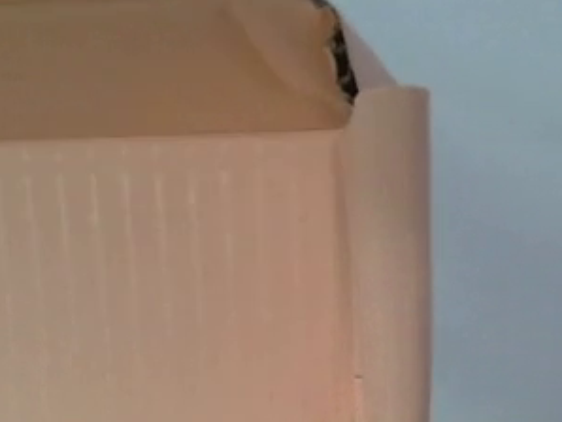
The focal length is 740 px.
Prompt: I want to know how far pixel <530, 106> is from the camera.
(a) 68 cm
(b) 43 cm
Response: b

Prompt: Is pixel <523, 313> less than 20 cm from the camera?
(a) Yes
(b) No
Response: b

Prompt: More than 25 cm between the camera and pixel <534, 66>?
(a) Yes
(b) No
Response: a

